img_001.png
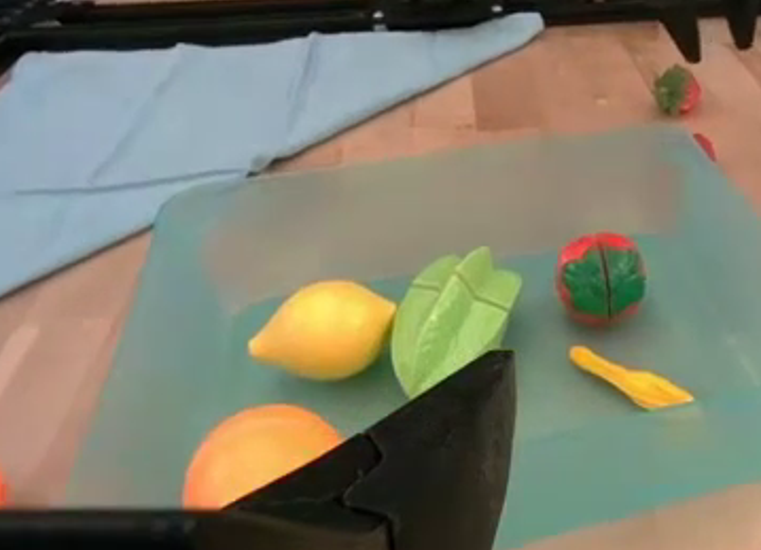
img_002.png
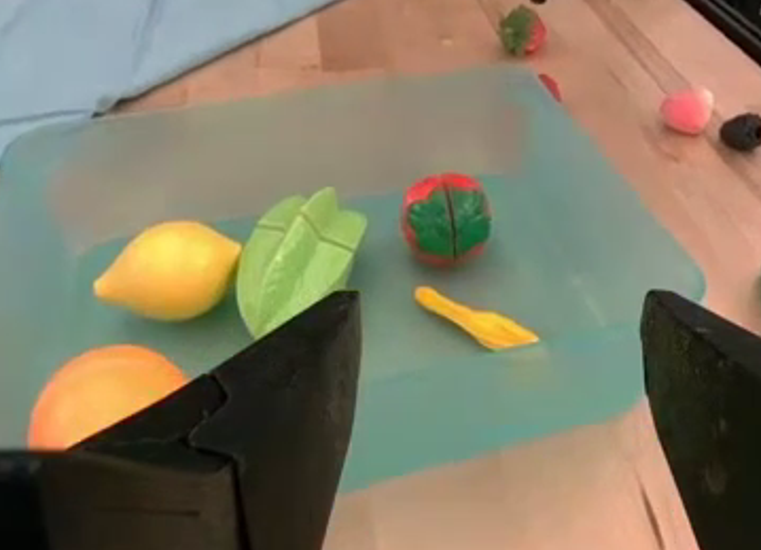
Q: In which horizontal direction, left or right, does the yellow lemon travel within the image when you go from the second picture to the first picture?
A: right
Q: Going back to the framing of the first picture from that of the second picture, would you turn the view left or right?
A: left
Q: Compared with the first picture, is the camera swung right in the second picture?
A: yes
